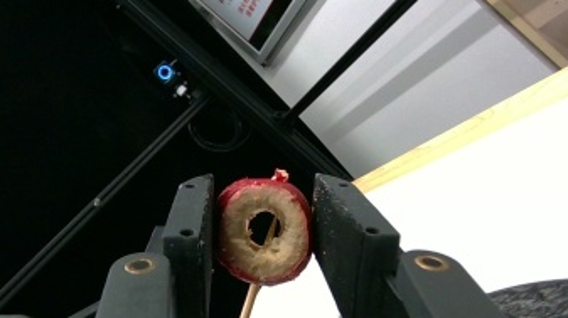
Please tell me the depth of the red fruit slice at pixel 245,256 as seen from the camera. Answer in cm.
8.3
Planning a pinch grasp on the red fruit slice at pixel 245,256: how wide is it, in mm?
21
